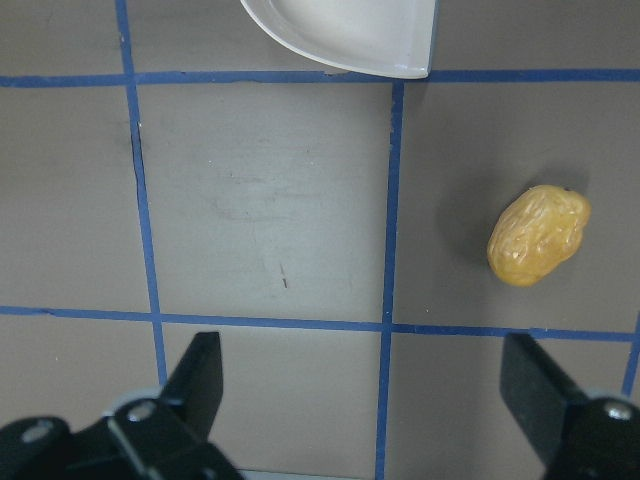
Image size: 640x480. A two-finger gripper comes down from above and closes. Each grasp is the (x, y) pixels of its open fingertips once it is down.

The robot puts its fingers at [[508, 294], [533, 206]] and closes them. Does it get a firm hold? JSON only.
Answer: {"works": false, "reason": "finger_hits_object"}

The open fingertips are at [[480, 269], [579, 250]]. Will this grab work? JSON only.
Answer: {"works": true}

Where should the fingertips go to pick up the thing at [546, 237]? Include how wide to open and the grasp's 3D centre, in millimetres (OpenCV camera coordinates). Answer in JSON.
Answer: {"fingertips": [[496, 202], [568, 262]], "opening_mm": 86, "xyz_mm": [187, -5, 415]}

